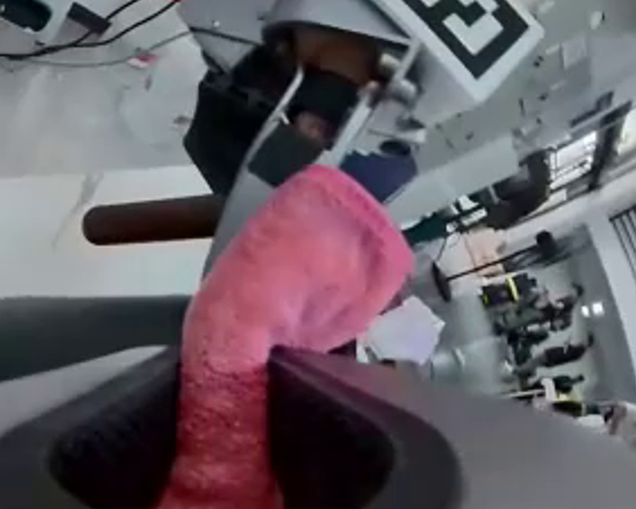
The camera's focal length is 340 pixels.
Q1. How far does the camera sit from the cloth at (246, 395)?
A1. 9.6 centimeters

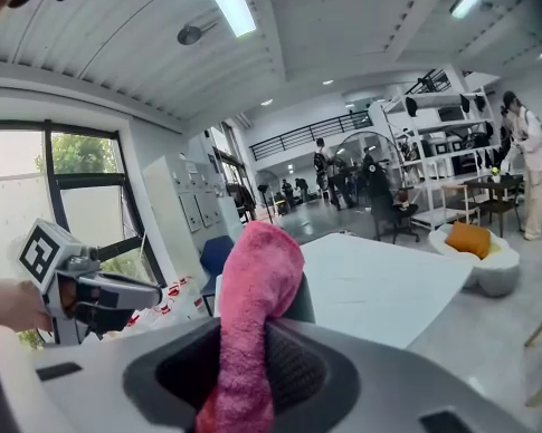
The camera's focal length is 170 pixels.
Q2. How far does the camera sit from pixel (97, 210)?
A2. 133.3 centimeters

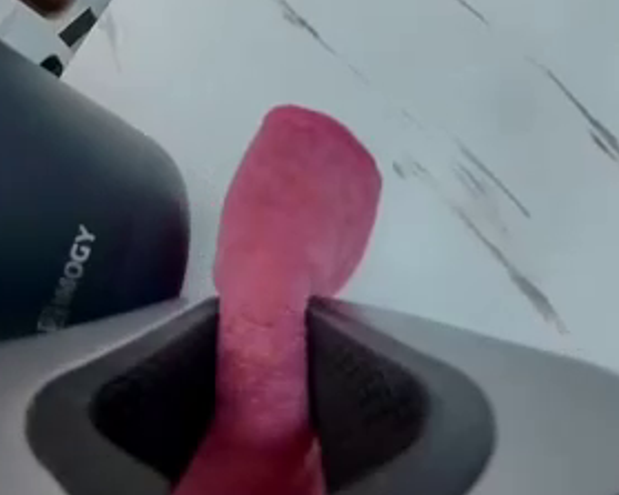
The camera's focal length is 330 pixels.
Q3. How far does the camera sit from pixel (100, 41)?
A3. 22.0 centimeters

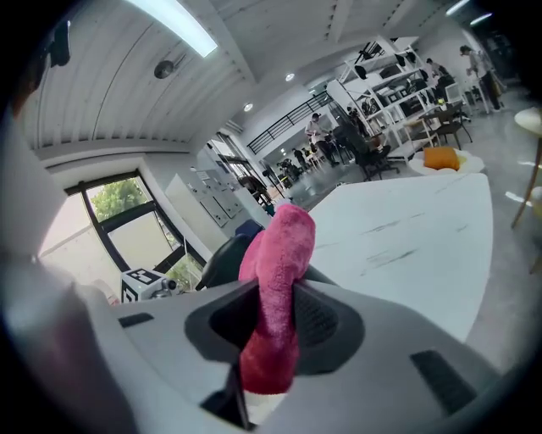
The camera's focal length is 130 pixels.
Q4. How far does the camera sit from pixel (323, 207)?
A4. 64.2 centimeters

